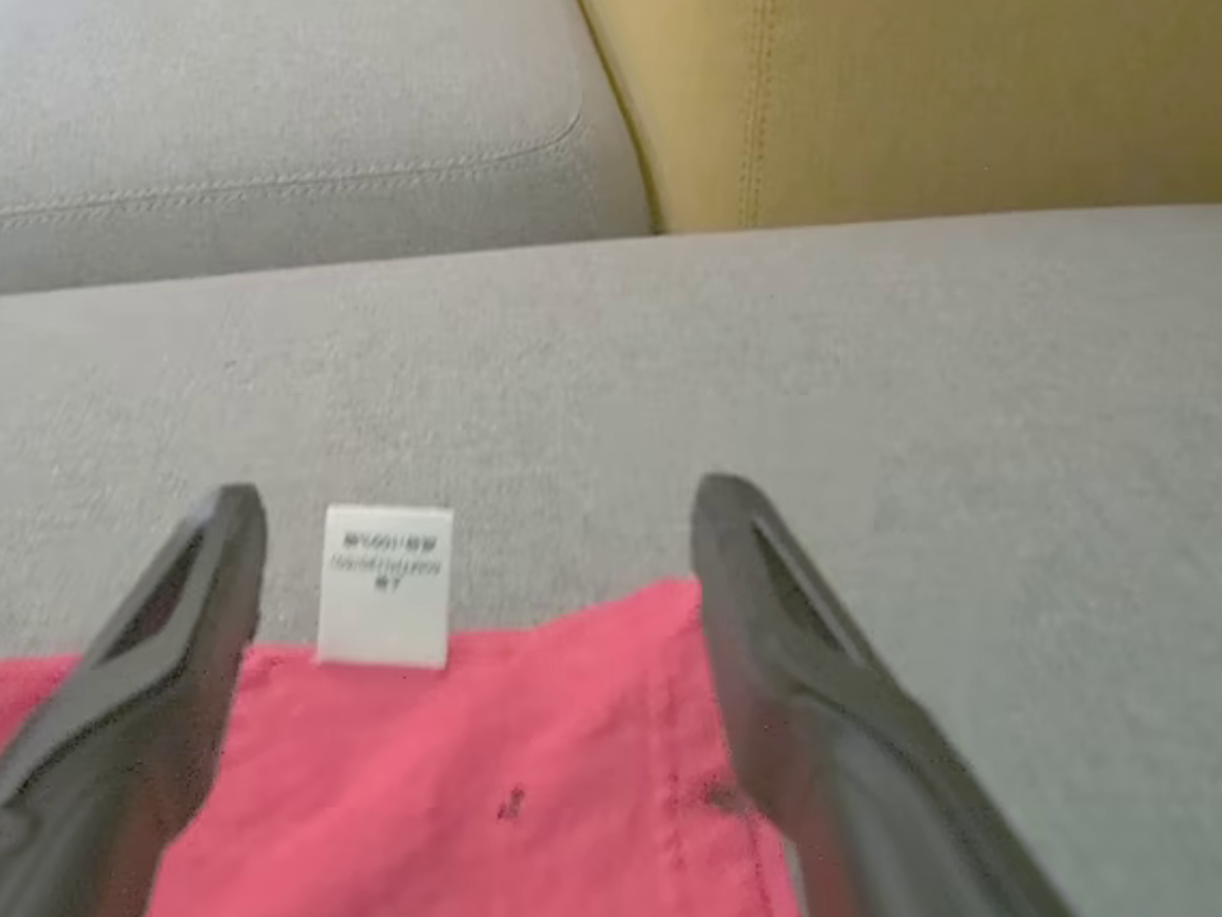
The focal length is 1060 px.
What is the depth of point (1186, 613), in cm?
22.2
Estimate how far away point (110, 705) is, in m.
0.076
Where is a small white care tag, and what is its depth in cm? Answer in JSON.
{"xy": [387, 587], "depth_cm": 21.3}
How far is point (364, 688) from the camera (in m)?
0.210
